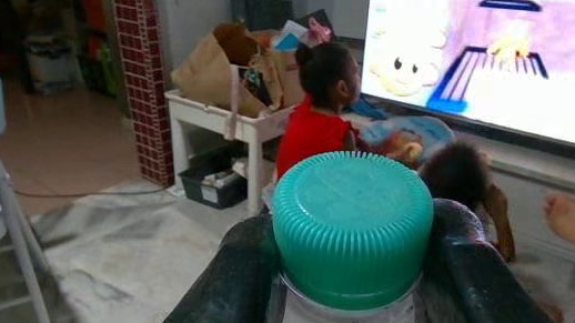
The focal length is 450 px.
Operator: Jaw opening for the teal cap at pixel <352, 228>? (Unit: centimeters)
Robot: Approximately 2.9 cm
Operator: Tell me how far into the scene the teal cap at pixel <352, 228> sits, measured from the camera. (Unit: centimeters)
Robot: Approximately 7.3 cm
